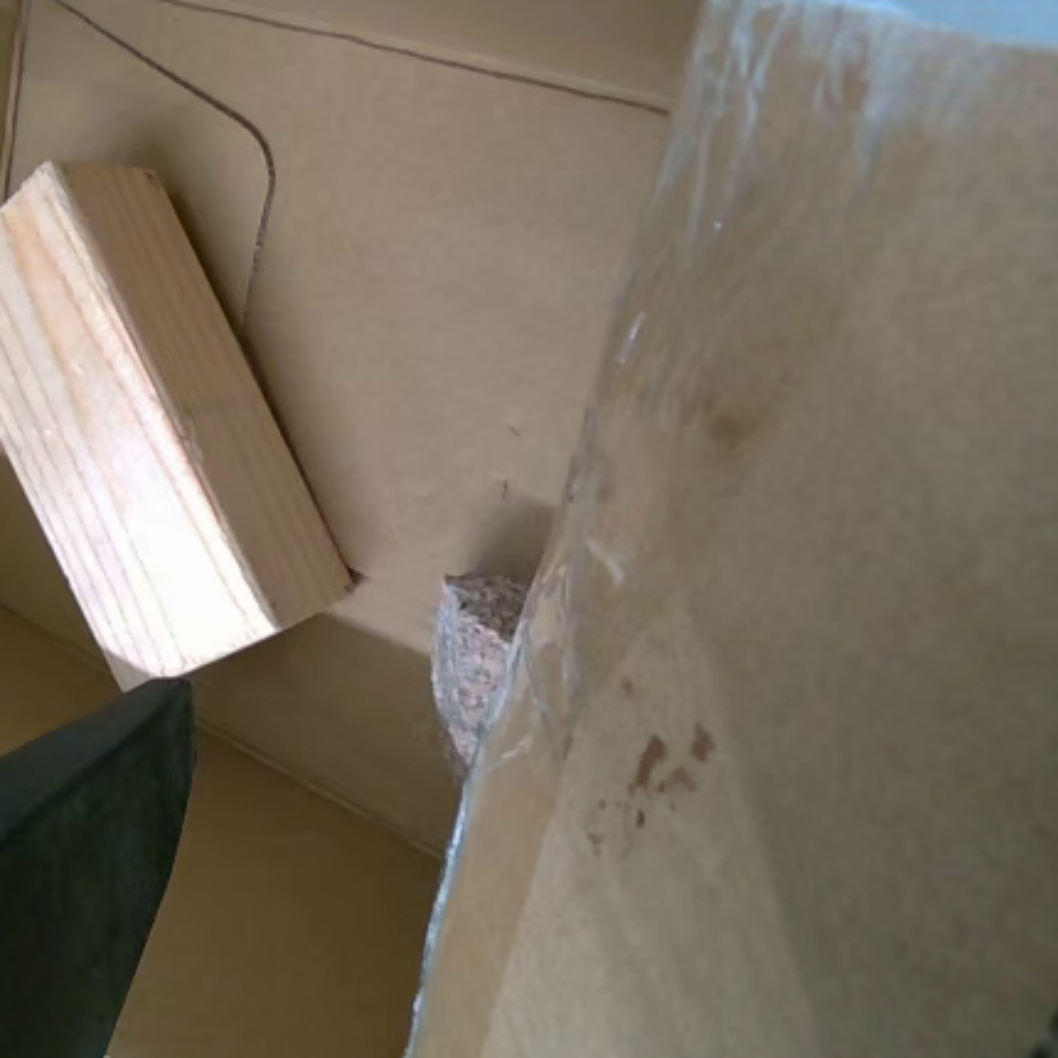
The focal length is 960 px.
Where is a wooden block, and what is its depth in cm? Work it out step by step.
Pixel: (99, 348)
Endpoints: (22, 187), (240, 645)
Span in the image = √((240 − 22)² + (645 − 187)²) = 507 px
Real span ≈ 12.3 cm
Depth = focal length × real span / span in the image = 960 × 12.3 / 507 = 23.3 cm
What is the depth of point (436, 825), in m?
0.263
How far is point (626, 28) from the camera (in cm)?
20.4
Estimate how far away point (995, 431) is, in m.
0.057
